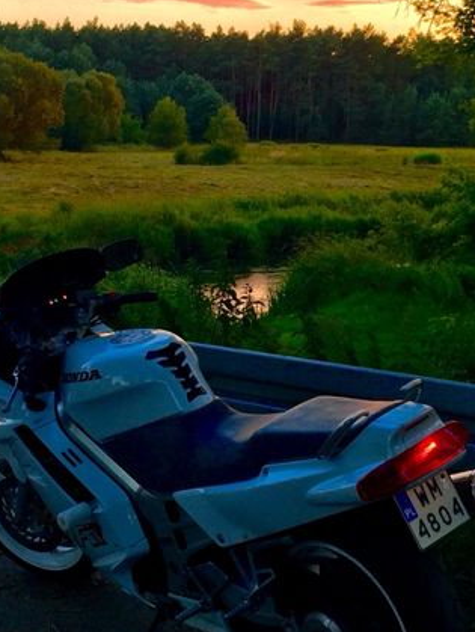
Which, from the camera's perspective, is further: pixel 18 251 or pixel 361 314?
pixel 361 314

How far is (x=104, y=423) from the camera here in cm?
420

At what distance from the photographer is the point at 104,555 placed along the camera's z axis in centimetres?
421

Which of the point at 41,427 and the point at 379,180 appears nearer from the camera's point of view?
the point at 41,427

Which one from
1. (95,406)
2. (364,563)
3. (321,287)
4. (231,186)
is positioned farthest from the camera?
(231,186)

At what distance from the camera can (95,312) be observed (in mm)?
4484

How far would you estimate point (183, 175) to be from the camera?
65.8 m

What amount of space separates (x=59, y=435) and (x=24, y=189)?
5392 cm

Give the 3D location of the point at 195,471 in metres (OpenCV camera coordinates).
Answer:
(-0.13, 0.48, 3.88)

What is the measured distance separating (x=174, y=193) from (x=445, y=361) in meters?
42.9

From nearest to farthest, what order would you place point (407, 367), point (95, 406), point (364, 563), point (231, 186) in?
point (364, 563)
point (95, 406)
point (407, 367)
point (231, 186)

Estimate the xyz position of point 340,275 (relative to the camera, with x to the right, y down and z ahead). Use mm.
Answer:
(1953, -788, 23223)

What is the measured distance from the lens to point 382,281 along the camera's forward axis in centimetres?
2121

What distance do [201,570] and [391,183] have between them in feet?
196

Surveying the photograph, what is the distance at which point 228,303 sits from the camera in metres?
8.79

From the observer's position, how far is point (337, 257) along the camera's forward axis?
2438 centimetres

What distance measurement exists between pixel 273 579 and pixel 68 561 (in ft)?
4.04

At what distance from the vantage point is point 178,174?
2675 inches

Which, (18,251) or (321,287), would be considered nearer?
(18,251)

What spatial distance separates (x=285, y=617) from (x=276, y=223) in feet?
134

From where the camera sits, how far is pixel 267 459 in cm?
370

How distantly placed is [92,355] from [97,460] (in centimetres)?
36

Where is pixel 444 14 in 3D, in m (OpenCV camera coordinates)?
(3.01, -4.38, 17.39)
